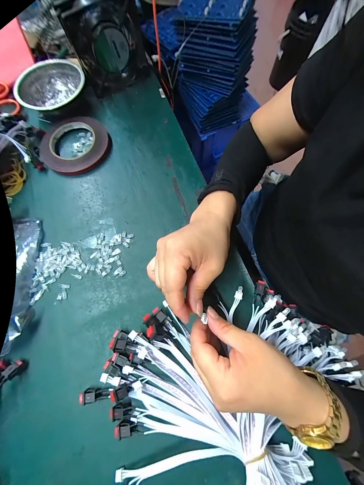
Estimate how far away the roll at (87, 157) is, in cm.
34.9
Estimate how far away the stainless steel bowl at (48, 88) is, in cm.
37.5
